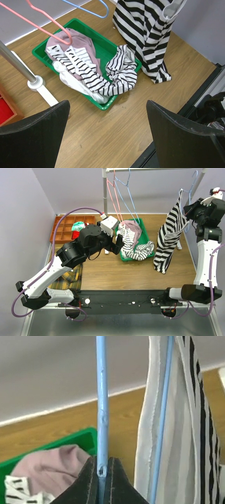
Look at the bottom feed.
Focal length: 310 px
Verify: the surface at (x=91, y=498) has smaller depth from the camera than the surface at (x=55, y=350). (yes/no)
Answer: Yes.
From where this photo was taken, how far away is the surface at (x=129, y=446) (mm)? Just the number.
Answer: 633
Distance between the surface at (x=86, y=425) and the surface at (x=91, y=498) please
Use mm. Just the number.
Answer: 609
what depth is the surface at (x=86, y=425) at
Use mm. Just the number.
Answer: 699
